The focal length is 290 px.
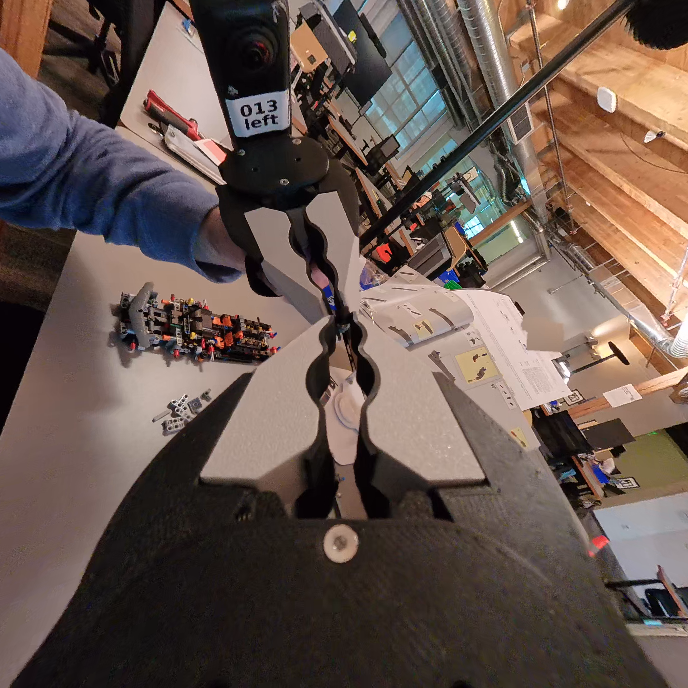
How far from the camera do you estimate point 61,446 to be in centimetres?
29.3

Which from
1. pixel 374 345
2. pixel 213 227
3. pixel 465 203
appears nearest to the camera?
pixel 374 345

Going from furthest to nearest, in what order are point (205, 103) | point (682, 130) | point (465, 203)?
point (682, 130) > point (465, 203) > point (205, 103)

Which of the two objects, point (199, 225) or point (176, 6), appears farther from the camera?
point (176, 6)

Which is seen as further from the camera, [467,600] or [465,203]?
[465,203]

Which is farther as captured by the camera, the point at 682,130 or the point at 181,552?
the point at 682,130

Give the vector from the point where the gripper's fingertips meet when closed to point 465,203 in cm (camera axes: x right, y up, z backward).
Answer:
(98.3, 112.3, -218.9)

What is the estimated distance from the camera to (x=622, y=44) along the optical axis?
10.539 ft

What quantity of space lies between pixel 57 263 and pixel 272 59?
1.412 m

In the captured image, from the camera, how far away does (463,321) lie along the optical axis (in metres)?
0.585

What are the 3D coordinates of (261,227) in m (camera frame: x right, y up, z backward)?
(-0.052, 0.073, -0.182)

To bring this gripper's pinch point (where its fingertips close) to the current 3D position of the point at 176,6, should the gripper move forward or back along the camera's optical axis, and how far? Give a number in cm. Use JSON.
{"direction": "forward", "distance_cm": 110.1}

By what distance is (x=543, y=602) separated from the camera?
4.3cm

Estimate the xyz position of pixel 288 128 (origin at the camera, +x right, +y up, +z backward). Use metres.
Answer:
(-0.040, 0.155, -0.208)

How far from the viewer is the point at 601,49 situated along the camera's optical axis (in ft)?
11.012

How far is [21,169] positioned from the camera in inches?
10.25

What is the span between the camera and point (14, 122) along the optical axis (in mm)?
237

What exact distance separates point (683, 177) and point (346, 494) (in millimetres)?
5578

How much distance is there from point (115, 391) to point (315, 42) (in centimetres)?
245.2

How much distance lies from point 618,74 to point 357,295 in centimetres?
515.7

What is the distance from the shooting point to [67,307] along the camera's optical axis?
360 millimetres

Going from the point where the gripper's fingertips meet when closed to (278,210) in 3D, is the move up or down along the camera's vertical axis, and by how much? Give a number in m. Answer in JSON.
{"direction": "up", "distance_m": 0.080}

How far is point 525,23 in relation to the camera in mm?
4179

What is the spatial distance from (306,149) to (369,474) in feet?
0.719

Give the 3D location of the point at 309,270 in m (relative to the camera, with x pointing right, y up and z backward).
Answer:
(-0.021, 0.044, -0.174)

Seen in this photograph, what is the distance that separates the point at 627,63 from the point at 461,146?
13.338 ft

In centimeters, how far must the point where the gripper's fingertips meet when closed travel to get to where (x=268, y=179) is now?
11.6
